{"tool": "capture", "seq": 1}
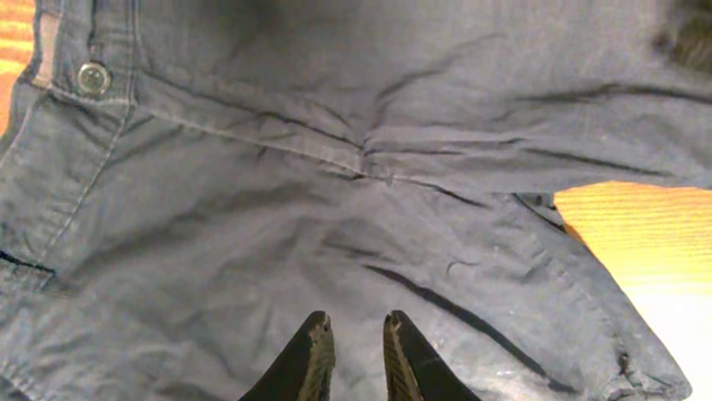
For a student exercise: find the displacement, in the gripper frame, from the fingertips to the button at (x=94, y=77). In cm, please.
left: 15.2 cm, up: 4.6 cm and forward: 14.5 cm
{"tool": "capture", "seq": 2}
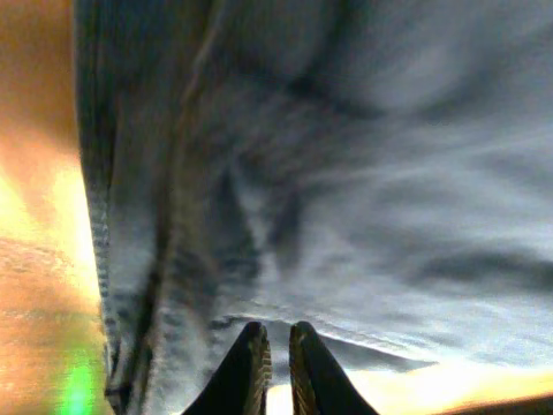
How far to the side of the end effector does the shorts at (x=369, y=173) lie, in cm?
right: 2.5 cm
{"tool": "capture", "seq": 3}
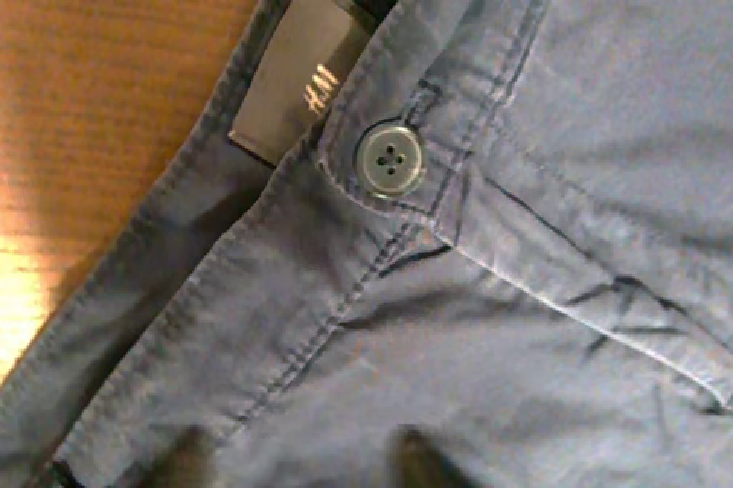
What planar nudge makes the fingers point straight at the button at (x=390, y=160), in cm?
right: 2.5 cm and up: 4.1 cm
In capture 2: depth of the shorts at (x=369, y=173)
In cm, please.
10.1 cm
